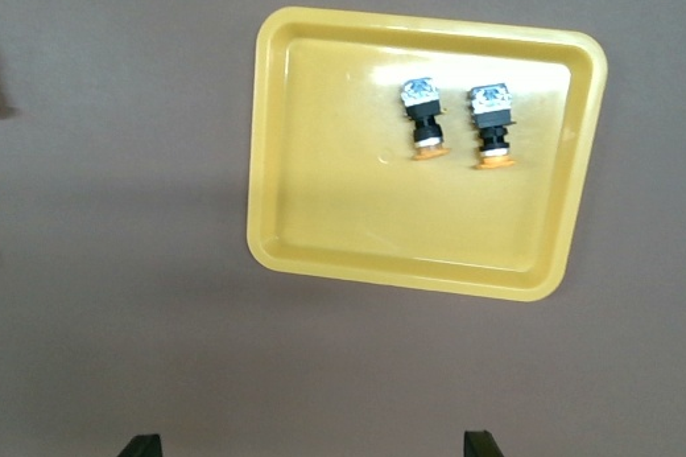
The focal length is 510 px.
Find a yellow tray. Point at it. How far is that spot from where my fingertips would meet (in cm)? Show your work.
Where the fingertips would meet: at (313, 441), depth ≈ 16.4 cm
Yellow tray: at (268, 234), depth ≈ 55.7 cm
Ahead = object depth − fingertip depth = 55.7 − 16.4 = 39.3 cm
Right of the fingertips ≈ -7.5 cm
Down from the fingertips ≈ -8.3 cm
Straight-line distance = √(ahead² + right² + down²) = √(39.3² + (-7.5)² + (-8.3)²) = 40.9 cm
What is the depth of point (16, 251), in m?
0.607
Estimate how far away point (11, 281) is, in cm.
61.8
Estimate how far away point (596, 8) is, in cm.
47.6
